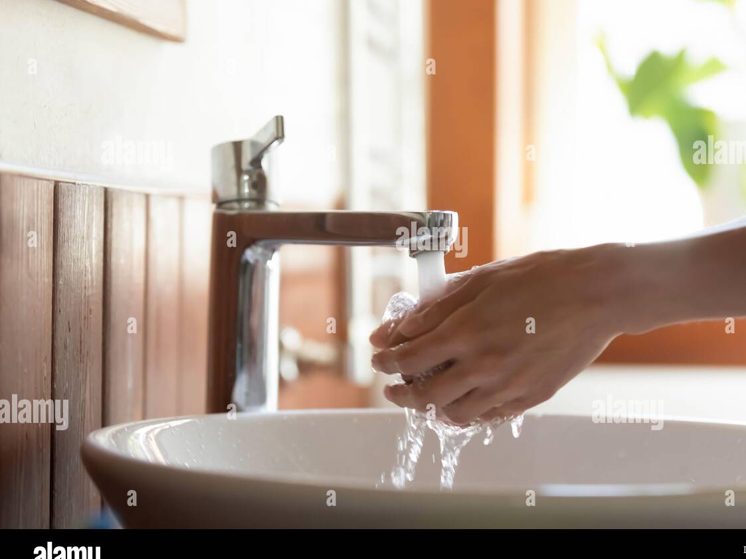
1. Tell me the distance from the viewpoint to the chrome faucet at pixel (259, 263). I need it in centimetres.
Approx. 82.6 cm
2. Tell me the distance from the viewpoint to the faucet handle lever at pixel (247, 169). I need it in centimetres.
Approx. 82.0 cm
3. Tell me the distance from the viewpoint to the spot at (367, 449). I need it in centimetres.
Approx. 79.0 cm
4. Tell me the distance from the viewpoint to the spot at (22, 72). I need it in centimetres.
Approx. 74.5 cm
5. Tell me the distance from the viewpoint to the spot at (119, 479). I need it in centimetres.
Approx. 60.0 cm
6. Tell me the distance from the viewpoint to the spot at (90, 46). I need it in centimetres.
Approx. 80.5 cm
